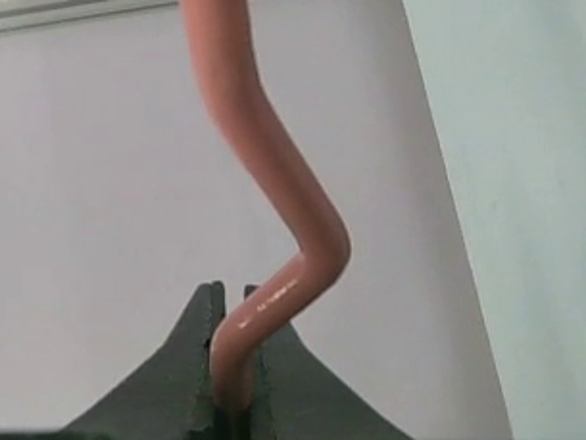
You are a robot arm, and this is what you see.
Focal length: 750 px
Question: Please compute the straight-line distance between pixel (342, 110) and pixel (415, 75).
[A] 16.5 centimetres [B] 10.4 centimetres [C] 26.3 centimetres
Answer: B

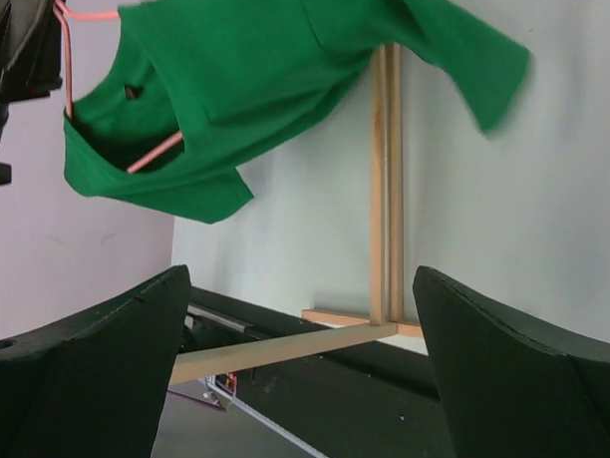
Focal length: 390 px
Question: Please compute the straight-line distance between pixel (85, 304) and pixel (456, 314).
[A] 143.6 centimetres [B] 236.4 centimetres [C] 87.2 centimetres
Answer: C

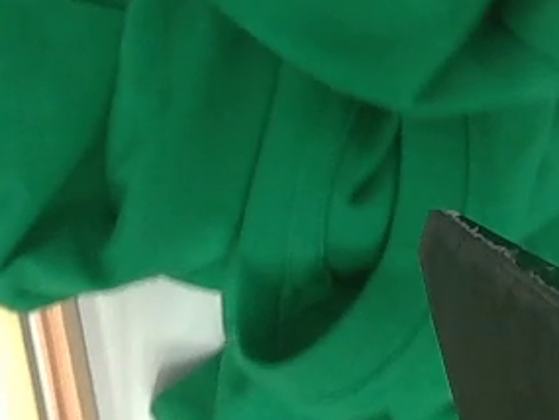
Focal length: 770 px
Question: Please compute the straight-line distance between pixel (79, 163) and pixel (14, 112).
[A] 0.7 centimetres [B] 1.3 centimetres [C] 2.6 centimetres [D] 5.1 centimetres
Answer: C

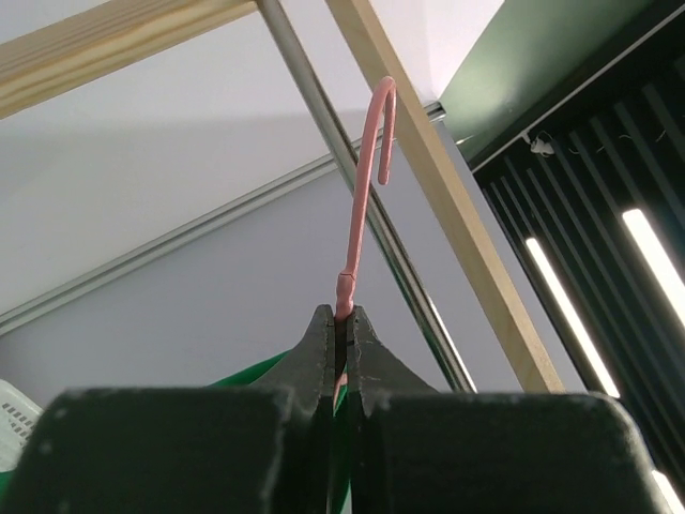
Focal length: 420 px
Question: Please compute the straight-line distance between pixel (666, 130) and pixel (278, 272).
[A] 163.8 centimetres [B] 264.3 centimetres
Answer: B

